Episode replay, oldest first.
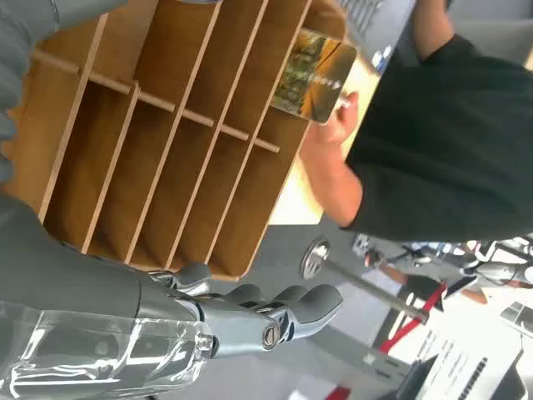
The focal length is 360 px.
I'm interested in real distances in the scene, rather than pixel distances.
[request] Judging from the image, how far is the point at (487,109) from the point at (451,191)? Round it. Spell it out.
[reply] Seven inches.
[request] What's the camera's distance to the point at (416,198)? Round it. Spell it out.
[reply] Twenty-six inches.
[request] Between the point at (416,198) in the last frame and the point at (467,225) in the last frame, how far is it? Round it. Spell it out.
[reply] Four inches.
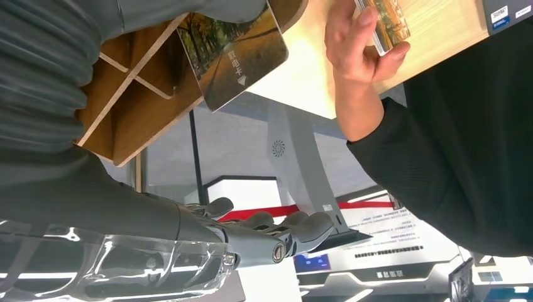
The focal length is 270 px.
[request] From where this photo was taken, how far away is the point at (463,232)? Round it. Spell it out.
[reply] Twenty inches.
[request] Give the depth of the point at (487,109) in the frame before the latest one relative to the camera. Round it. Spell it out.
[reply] Twenty-six inches.
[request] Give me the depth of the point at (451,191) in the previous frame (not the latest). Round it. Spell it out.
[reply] Twenty-six inches.
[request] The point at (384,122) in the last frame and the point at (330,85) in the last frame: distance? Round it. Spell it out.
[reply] Five inches.
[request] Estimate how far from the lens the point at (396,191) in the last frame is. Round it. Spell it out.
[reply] Twenty-one inches.
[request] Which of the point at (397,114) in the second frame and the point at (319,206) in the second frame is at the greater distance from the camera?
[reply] The point at (319,206) in the second frame.
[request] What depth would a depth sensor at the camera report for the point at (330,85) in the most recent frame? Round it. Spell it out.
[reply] Nineteen inches.
